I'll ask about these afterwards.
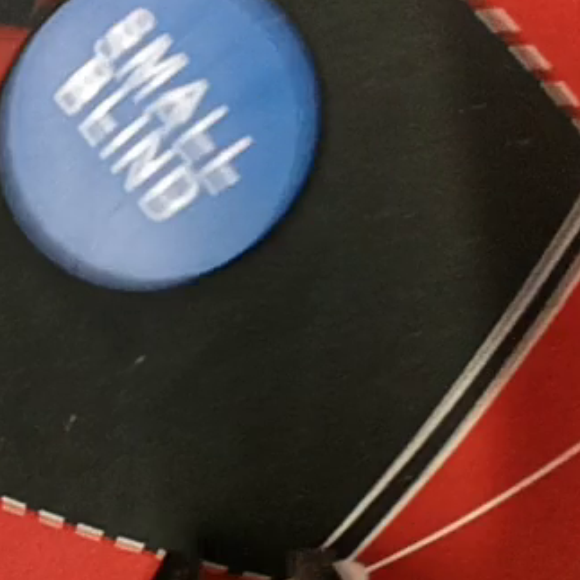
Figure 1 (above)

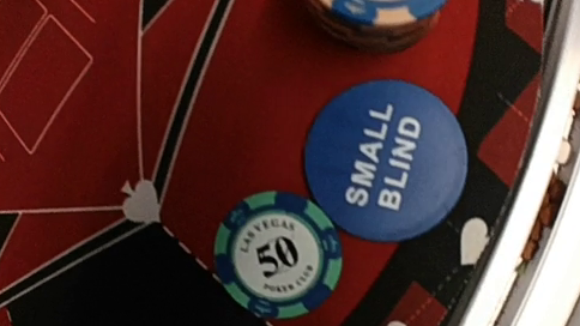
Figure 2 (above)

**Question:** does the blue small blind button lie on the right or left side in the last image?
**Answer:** right

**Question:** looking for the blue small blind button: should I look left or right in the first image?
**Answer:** left

